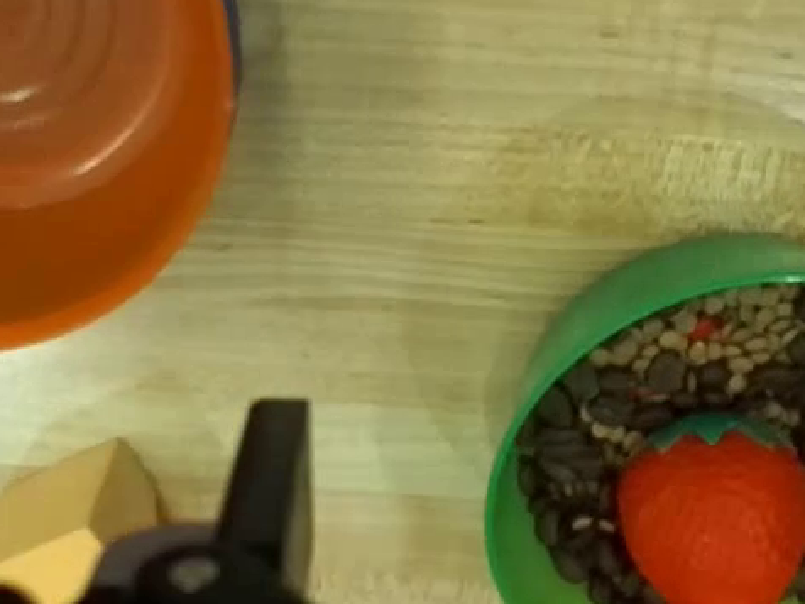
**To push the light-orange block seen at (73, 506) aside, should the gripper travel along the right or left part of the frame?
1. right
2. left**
2

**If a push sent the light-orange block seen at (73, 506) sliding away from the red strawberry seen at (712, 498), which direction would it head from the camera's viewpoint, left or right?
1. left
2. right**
1

